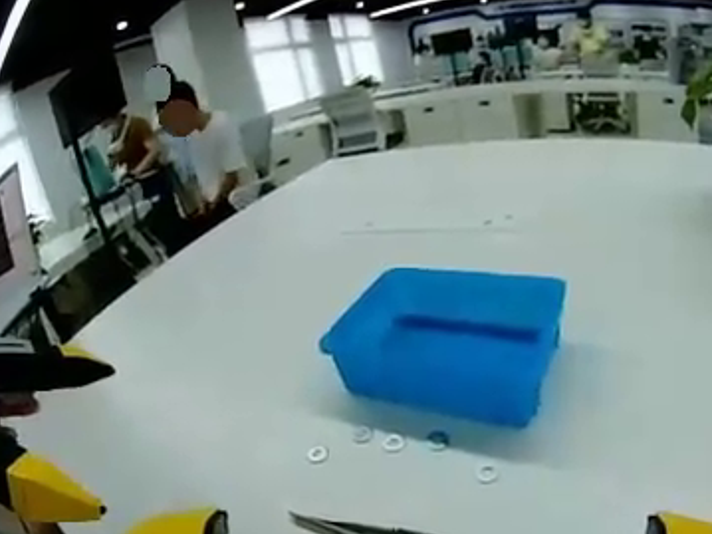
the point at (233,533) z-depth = 0.243 m
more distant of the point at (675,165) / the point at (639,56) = the point at (639,56)
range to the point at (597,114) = 3.819 m
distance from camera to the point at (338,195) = 0.910 m
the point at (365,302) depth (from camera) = 0.366 m
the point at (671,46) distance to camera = 2.007 m
